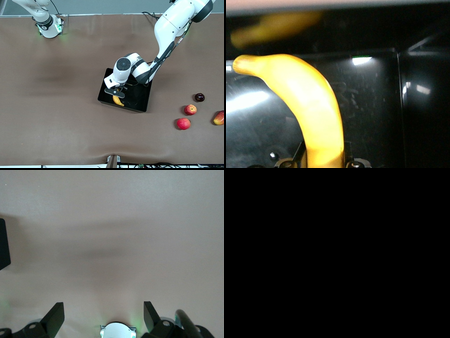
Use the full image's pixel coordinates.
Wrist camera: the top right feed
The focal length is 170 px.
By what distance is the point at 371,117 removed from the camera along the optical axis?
7.66 inches

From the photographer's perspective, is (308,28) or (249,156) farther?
(249,156)

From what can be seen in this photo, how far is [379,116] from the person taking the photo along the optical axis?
195 mm

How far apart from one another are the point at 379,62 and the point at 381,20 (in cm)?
7.7

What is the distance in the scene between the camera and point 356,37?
0.156 meters

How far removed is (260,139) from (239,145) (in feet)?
0.074

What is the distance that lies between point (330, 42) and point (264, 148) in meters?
0.135

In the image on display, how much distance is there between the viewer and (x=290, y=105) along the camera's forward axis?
0.446 feet

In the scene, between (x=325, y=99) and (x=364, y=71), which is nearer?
(x=325, y=99)

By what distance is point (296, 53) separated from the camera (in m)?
0.184

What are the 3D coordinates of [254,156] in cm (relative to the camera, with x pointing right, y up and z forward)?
(-9.2, -8.0, 18.6)

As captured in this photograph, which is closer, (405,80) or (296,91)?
(296,91)

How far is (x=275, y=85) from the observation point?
0.136 meters

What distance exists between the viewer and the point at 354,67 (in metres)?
0.195

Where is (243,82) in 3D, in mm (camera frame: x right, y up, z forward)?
(-103, 2, 187)

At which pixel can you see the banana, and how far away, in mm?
[310, 118], 132 mm

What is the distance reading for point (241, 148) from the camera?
7.29 inches

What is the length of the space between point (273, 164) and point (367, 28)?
0.562ft
